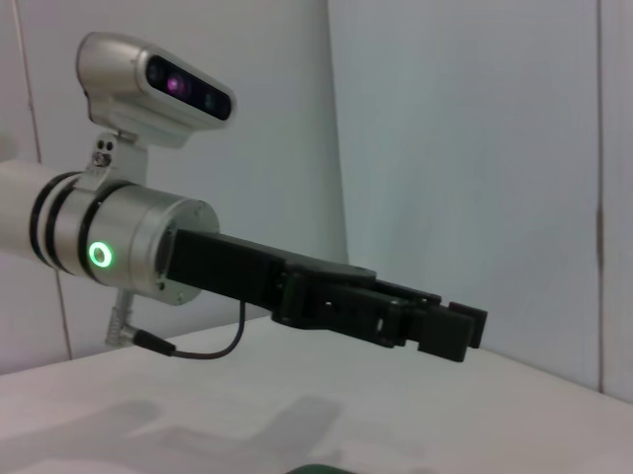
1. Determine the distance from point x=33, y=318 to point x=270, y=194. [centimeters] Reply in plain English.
Just about 30.5 centimetres.
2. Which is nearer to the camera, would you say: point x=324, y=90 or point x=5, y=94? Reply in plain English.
That would be point x=5, y=94.
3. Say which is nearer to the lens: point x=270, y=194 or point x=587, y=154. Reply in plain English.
Point x=587, y=154 sits closer.
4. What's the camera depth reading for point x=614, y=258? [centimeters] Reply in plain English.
Its depth is about 46.6 centimetres.
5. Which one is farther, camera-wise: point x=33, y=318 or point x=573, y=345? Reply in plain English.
Point x=33, y=318 is the farther one.
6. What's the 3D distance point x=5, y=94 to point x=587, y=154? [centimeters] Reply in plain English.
I'd say 53.8 centimetres.
